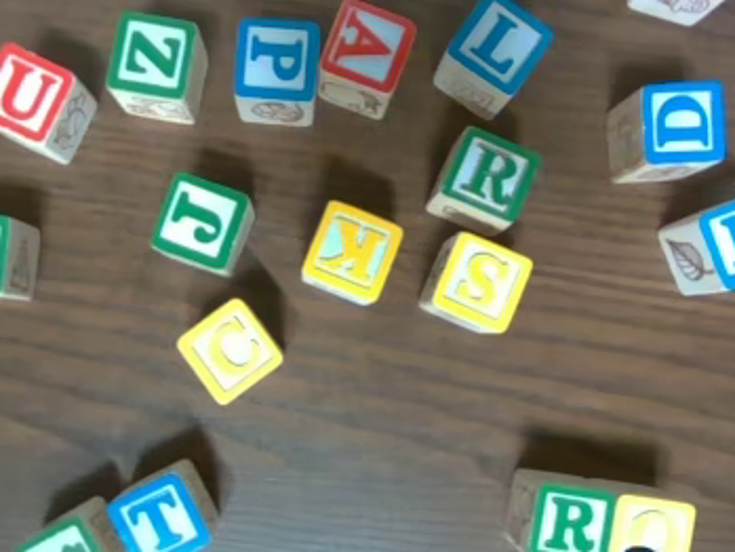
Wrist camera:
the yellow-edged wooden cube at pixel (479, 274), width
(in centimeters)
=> 3.4
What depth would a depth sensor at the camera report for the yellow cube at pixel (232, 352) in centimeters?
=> 25.4
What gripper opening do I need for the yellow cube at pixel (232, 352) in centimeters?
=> 2.9
